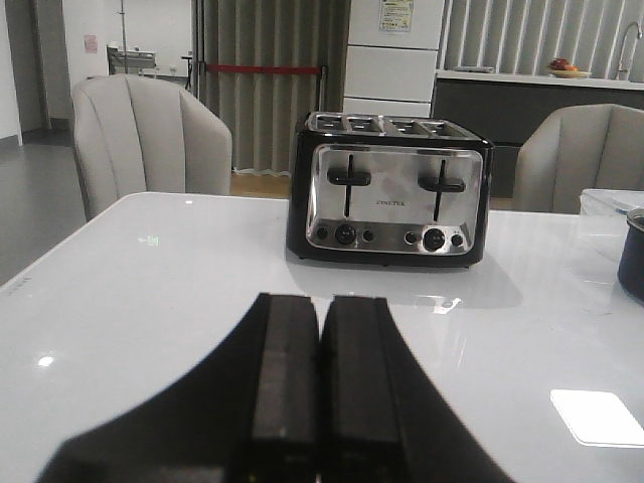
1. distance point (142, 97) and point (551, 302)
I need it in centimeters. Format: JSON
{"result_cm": 134.0}
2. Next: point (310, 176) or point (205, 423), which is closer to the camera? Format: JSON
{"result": "point (205, 423)"}
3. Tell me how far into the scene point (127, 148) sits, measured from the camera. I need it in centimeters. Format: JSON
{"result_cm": 151.0}
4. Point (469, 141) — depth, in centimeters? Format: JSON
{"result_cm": 60.8}
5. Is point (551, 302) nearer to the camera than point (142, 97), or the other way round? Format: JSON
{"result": "point (551, 302)"}
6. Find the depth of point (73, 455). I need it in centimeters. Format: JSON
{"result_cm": 6.1}
